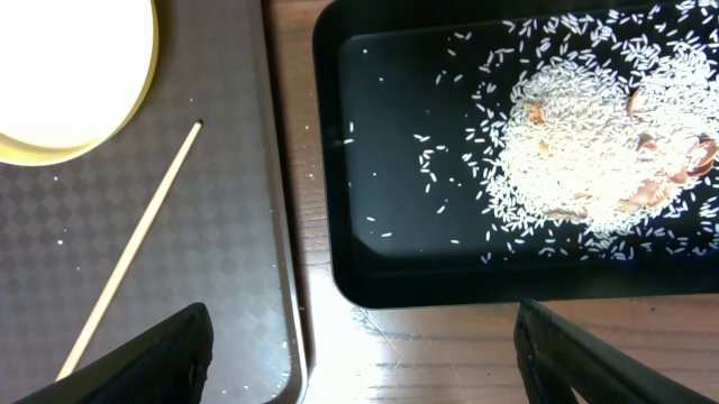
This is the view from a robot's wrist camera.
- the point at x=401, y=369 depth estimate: 27.2 cm
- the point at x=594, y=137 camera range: 24.0 cm
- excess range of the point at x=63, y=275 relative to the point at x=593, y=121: 4.1 cm
